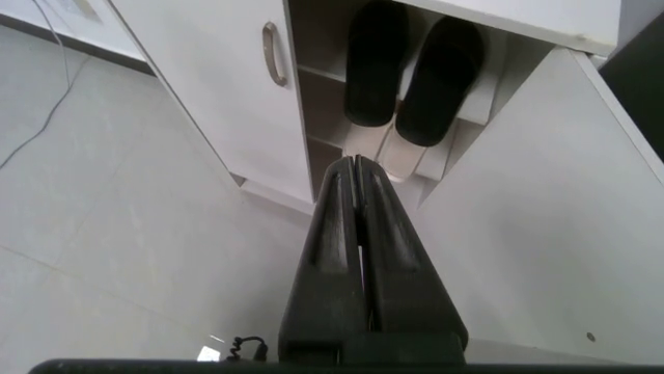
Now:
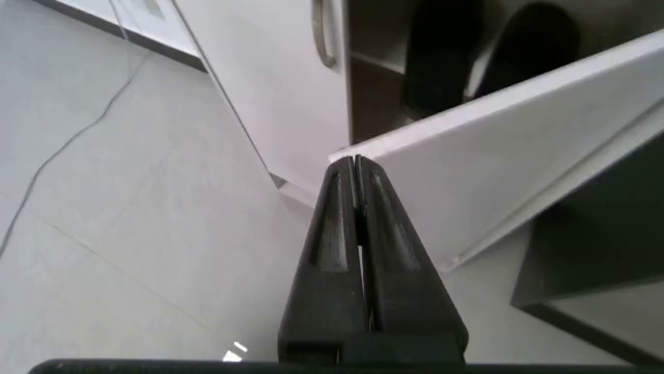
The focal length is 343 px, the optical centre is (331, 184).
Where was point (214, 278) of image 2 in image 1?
[185, 279]
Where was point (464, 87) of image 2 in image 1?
[396, 93]
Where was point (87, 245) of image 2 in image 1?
[46, 262]
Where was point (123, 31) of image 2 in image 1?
[56, 36]
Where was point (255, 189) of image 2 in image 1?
[217, 189]
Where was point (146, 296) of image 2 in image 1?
[118, 304]
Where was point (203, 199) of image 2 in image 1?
[165, 204]
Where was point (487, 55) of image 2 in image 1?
[413, 63]
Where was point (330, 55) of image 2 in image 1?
[281, 76]
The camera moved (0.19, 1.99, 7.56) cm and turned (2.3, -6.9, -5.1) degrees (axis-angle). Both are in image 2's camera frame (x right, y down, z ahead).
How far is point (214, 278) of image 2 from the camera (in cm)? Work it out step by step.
In image 1: (185, 279)
Lens distortion: small
With the camera's turn undone = (185, 279) rotated by (-2.3, 6.9, 5.1) degrees = (222, 278)
Disparity in x = 222 − 214 = 8 px, too small to triangulate
Estimated depth ≈ 107.5 cm
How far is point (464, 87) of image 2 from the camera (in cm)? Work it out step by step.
In image 1: (396, 93)
Lens distortion: small
With the camera's turn undone = (396, 93) rotated by (-2.3, 6.9, 5.1) degrees = (447, 113)
Disparity in y = 113 − 87 = 26 px
Pixels from centre = 113 − 184 = -71 px
Depth = (focal length × move down − pixels from centre × move ahead) / disparity = (343 × 1.99 − (-71) × 7.56) / 26 = (682.57 − (-536.76)) / 26 = 1219.33 / 26 = 46.9 cm
